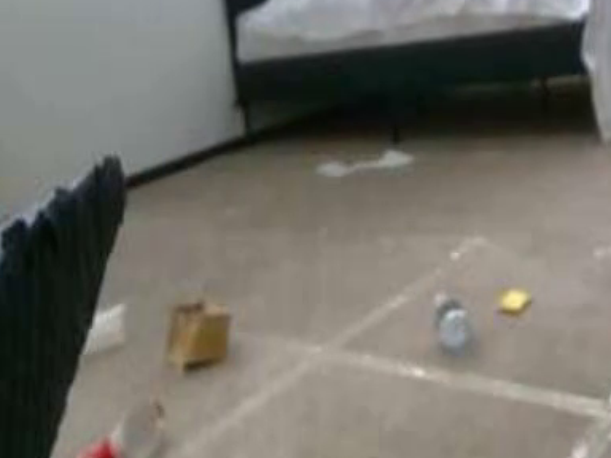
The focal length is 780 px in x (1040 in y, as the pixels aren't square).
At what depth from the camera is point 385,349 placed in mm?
1518

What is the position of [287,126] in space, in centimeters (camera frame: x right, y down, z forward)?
(-8.6, -41.5, 417.0)

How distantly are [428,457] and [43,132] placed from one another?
2.525 metres

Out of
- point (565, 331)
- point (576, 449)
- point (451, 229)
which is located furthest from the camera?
point (451, 229)

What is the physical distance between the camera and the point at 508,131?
3.130m

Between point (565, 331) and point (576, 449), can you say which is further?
point (565, 331)

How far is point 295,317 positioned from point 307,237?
57.3 centimetres

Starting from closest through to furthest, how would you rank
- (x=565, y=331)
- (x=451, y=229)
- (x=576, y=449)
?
(x=576, y=449)
(x=565, y=331)
(x=451, y=229)

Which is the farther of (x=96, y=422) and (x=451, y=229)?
(x=451, y=229)

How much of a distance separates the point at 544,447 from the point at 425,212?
1249mm

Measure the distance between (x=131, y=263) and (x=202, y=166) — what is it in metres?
1.348

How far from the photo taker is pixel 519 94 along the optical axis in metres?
3.853

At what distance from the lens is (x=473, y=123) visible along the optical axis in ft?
11.447

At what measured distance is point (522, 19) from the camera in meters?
2.839

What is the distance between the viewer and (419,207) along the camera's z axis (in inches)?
93.51

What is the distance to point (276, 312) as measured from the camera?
6.065 ft

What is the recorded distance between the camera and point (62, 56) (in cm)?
334.4

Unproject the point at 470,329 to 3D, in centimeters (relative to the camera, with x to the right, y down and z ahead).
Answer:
(31.9, 14.5, 146.9)

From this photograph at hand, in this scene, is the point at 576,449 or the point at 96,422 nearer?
the point at 576,449

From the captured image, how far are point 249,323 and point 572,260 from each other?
752 mm

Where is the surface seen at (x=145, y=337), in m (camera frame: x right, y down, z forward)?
(-0.366, 0.189, 1.856)

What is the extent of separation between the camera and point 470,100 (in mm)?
4036

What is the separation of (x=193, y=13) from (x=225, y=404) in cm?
259.0
